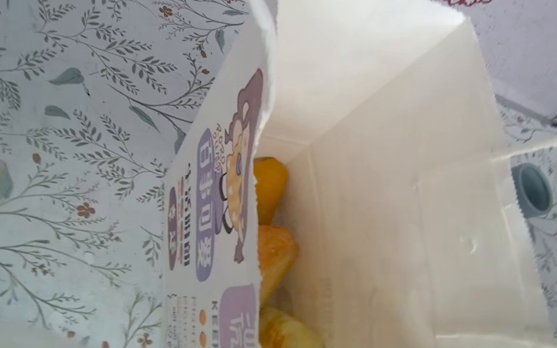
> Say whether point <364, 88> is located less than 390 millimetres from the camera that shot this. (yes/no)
Yes
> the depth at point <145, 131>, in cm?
Approximately 36.9 centimetres
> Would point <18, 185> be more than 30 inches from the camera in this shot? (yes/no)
No
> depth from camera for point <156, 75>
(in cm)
Approximately 39.4 centimetres
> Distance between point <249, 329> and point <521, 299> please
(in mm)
Approximately 113 millimetres
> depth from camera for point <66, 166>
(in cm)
Approximately 32.5 centimetres
